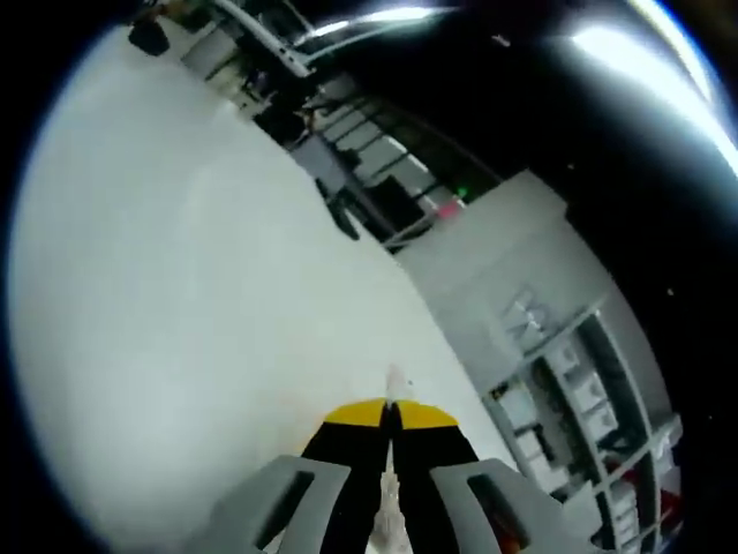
**How much more remote from the camera is the spot at 414,118 than the spot at 507,312? In cm, please. Roughly is fine. Say it as you would aloud.**
One hundred sixty-eight centimetres.

**Distance of the spot at 537,364 from the lens? In cm, please. Roughly is fine. Say it as you would aloud.**
Two hundred one centimetres.

**Could you check which is nearer to the camera, the spot at 217,290 or the spot at 319,221?**
The spot at 217,290.

**Tell me how far into the scene the spot at 548,313 sits, measured from the camera. In cm, please. Roughly is fine. Say it as you would aloud.**
Two hundred eleven centimetres.

**So how far away from us is the spot at 496,269 in this picture? In cm, please. Roughly is fine. Say it as you would aloud.**
Two hundred forty-two centimetres.

**What's the spatial distance between the spot at 319,221 and the spot at 537,364? In cm, please. Roughly is fine. Say it as you would aloud.**
Two hundred forty-six centimetres.

